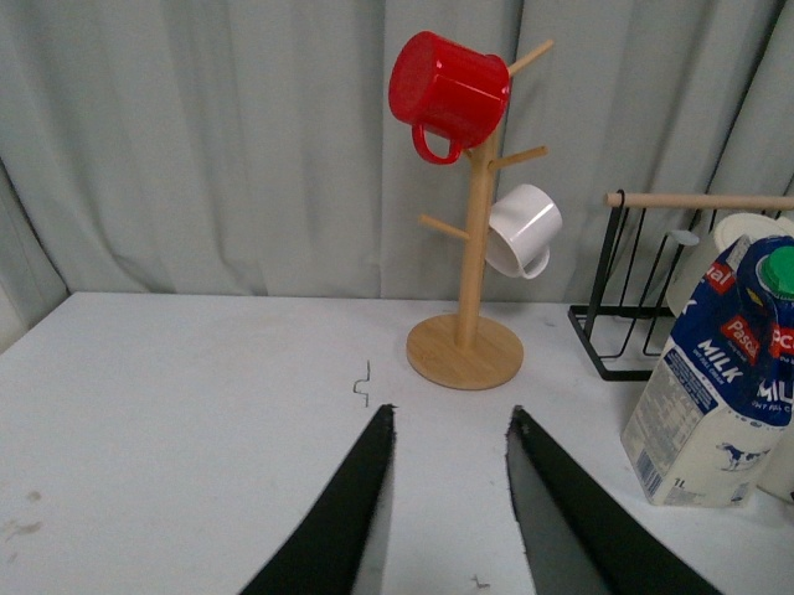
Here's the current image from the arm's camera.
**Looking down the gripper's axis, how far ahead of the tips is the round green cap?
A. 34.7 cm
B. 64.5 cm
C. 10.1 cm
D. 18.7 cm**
D. 18.7 cm

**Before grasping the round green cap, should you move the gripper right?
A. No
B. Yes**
B. Yes

